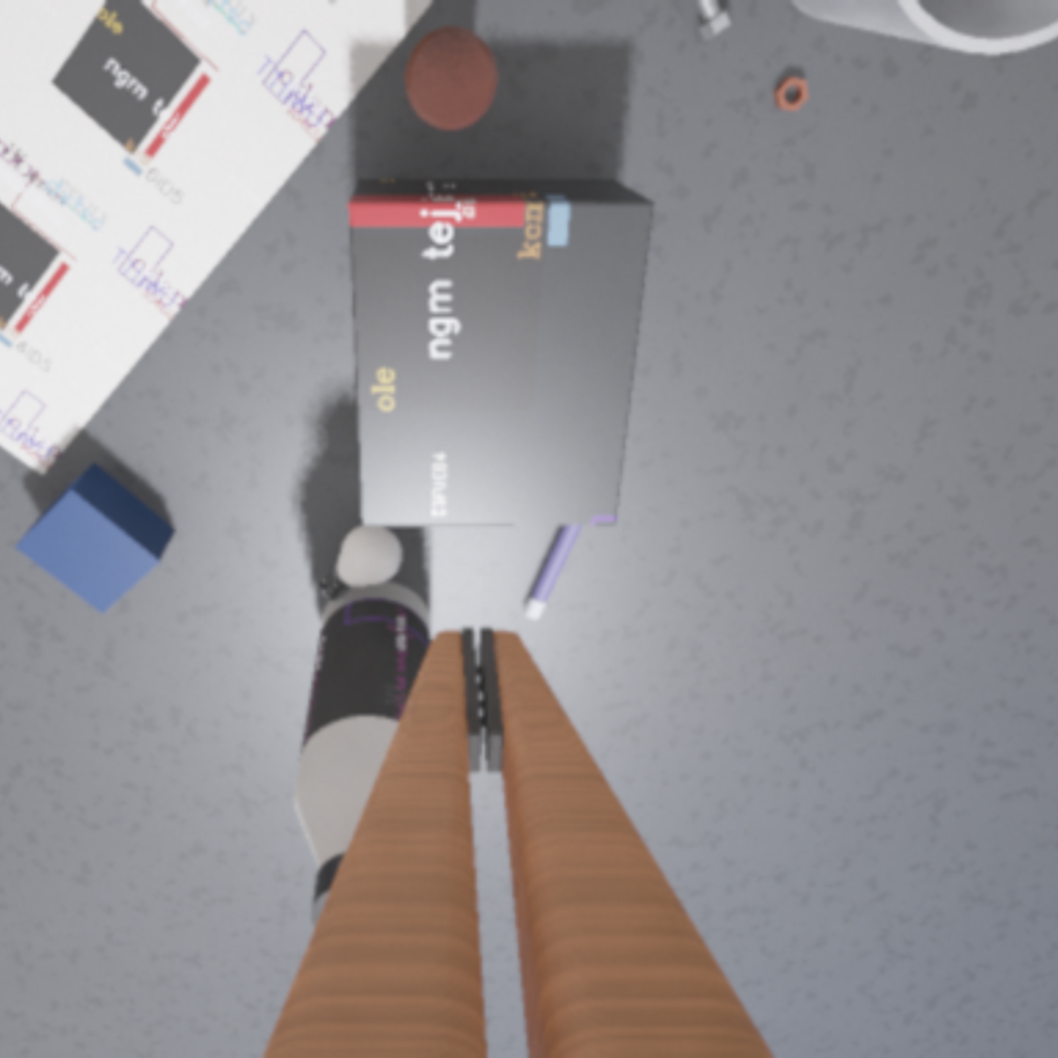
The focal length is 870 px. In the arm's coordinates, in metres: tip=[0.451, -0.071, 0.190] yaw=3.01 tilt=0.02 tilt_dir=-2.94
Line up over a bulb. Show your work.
Bulb: pixel (362, 560)
Where the gripper would land: (446, 384)
Gap right in the picture ≈ -0.033 m
Gap up in the picture ≈ -0.089 m
Picture right, in the arm's axes = (cos(yaw), sin(yaw)) = (cos(3.01), sin(3.01)) = (-0.991, 0.131)
Picture up, in the arm's axes = (-sin(yaw), cos(yaw)) = (-0.131, -0.991)
Move = gap right * picture right + gap up * picture up = -0.033 * (-0.991, 0.131) + (-0.089) * (-0.131, -0.991) = (0.044, 0.084) m
New position = tip + move = (0.451, -0.071) + (0.044, 0.084) = (0.495, 0.013) m
Distance to move = sqrt(0.044^2 + 0.084^2) = 0.095 m
Lined up before moving (within 0.02 m)? 0.095 >= 0.02, so no
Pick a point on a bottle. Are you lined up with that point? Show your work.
Bottle: pixel (354, 712)
Where the gripper would land: (446, 384)
Gap right in the picture ≈ -0.032 m
Gap up in the picture ≈ -0.114 m
Picture right, in the arm's axes = (cos(yaw), sin(yaw)) = (cos(3.01), sin(3.01)) = (-0.991, 0.131)
Picture up, in the arm's axes = (-sin(yaw), cos(yaw)) = (-0.131, -0.991)
Move = gap right * picture right + gap up * picture up = -0.032 * (-0.991, 0.131) + (-0.114) * (-0.131, -0.991) = (0.047, 0.109) m
New position = tip + move = (0.451, -0.071) + (0.047, 0.109) = (0.498, 0.038) m
Distance to move = sqrt(0.047^2 + 0.109^2) = 0.119 m
Lined up (within 0.02 m)? 0.119 >= 0.02, so no
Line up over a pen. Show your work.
Pen: pixel (552, 571)
Where the gripper would land: (446, 384)
Gap right in the picture ≈ 0.052 m
Gap up in the picture ≈ -0.104 m
Picture right, in the arm's axes = (cos(yaw), sin(yaw)) = (cos(3.01), sin(3.01)) = (-0.991, 0.131)
Picture up, in the arm's axes = (-sin(yaw), cos(yaw)) = (-0.131, -0.991)
Move = gap right * picture right + gap up * picture up = 0.052 * (-0.991, 0.131) + (-0.104) * (-0.131, -0.991) = (-0.038, 0.110) m
New position = tip + move = (0.451, -0.071) + (-0.038, 0.110) = (0.413, 0.039) m
Distance to move = sqrt((-0.038)^2 + 0.110^2) = 0.116 m
Lined up before moving (within 0.02 m)? 0.116 >= 0.02, so no
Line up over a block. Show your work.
Block: pixel (97, 538)
Where the gripper would land: (446, 384)
Gap right in the picture ≈ -0.140 m
Gap up in the picture ≈ -0.077 m
Picture right, in the arm's axes = (cos(yaw), sin(yaw)) = (cos(3.01), sin(3.01)) = (-0.991, 0.131)
Picture up, in the arm's axes = (-sin(yaw), cos(yaw)) = (-0.131, -0.991)
Move = gap right * picture right + gap up * picture up = -0.140 * (-0.991, 0.131) + (-0.077) * (-0.131, -0.991) = (0.149, 0.058) m
New position = tip + move = (0.451, -0.071) + (0.149, 0.058) = (0.600, -0.013) m
Distance to move = sqrt(0.149^2 + 0.058^2) = 0.160 m
Lined up before moving (within 0.02 m)? 0.160 >= 0.02, so no
